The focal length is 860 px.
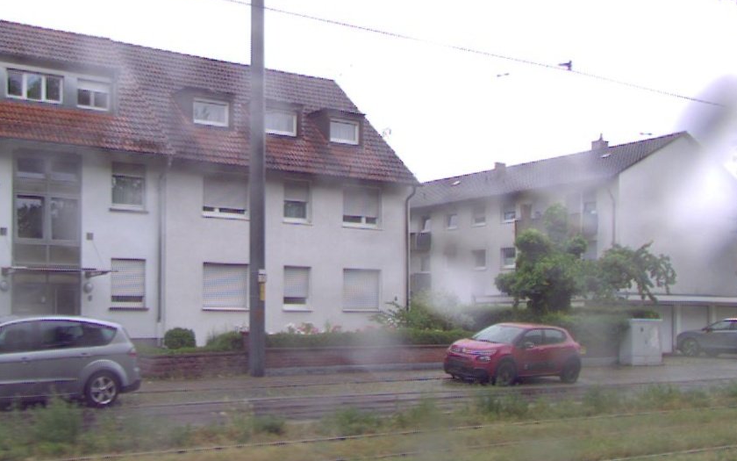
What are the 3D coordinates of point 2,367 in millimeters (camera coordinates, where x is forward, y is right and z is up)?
(13955, -6266, -2236)

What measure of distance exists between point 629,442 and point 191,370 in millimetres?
12385

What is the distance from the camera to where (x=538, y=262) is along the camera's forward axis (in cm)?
3205

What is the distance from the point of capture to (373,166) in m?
31.7

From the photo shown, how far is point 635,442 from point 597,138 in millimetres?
49880

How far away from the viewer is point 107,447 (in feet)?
32.5

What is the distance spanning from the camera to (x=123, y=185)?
26.0m

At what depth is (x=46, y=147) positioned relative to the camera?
2393 centimetres

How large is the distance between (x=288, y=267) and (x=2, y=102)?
10.7 metres

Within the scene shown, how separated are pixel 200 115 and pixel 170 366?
10.7 metres

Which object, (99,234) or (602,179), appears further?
(602,179)

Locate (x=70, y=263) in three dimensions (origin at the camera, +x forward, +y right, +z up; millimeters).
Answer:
(22638, -8111, -829)

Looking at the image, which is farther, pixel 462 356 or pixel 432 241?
pixel 432 241

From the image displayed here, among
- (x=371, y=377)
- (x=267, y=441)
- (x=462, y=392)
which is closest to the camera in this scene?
(x=267, y=441)

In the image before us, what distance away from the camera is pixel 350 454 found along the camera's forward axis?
9235mm

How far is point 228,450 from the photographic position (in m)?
9.71

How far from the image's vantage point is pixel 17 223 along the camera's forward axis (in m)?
28.1

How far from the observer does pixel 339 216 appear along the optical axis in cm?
3093

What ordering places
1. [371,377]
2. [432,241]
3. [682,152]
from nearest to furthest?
1. [371,377]
2. [682,152]
3. [432,241]

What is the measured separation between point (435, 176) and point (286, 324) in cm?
4247

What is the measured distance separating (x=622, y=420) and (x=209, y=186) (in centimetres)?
1693

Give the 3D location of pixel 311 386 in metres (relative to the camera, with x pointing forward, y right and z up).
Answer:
(18.58, -1.26, -3.24)

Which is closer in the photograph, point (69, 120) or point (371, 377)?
point (371, 377)
